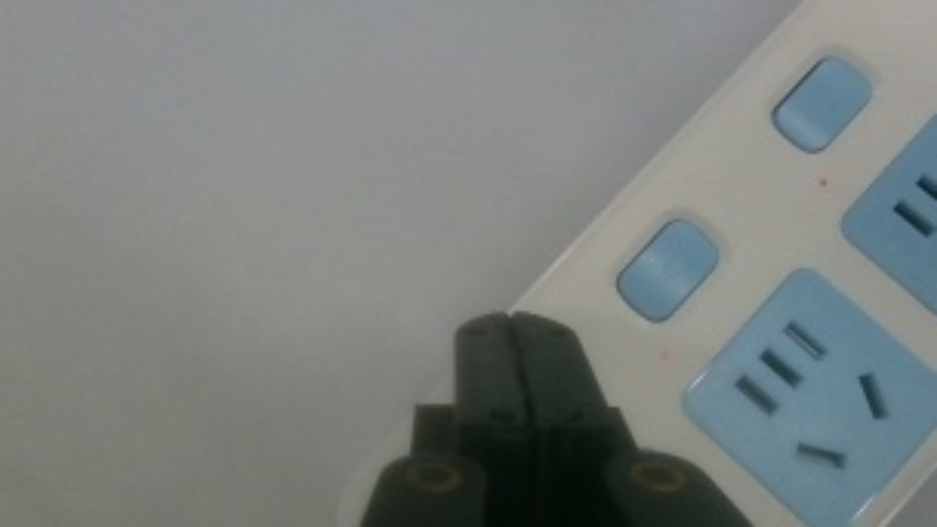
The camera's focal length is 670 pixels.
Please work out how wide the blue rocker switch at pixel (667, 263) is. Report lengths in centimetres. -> About 1.1 cm
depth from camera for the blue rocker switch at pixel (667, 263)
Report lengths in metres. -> About 0.119 m
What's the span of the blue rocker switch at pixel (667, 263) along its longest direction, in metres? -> About 0.018 m
